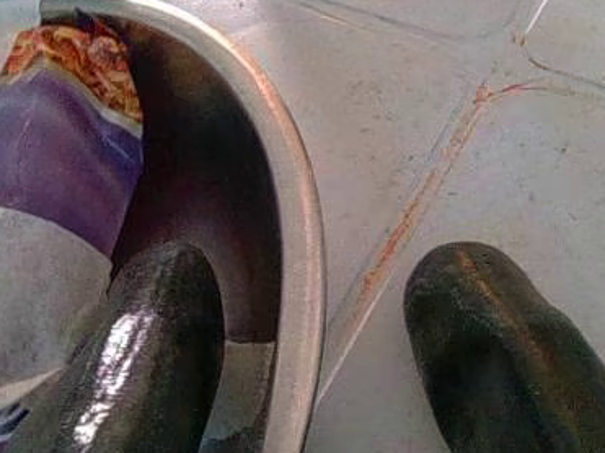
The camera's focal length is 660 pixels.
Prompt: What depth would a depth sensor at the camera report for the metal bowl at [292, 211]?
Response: The metal bowl at [292, 211] sits about 3.5 inches away.

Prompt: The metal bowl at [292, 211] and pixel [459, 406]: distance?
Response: Roughly 1.3 inches in a straight line.

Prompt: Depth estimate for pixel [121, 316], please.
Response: Estimated at 3.0 inches.

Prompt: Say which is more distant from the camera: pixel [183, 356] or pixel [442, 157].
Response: Pixel [442, 157] is the farther one.

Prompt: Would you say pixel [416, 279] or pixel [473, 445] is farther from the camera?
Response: Pixel [416, 279] is the more distant one.

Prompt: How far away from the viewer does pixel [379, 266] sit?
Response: It's about 4.5 inches away.

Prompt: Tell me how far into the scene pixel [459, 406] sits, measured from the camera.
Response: Estimated at 3.3 inches.

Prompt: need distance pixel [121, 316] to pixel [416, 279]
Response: About 1.8 inches, straight-line.

